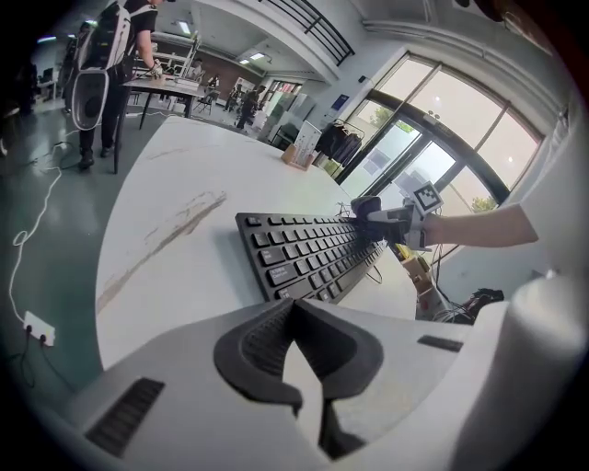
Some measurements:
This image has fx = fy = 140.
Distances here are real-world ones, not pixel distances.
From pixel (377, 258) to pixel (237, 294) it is twelve inches.
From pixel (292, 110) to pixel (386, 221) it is one hundred seventy-six inches.
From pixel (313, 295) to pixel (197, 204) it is six inches.
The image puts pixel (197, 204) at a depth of five inches.
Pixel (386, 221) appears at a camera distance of twelve inches.
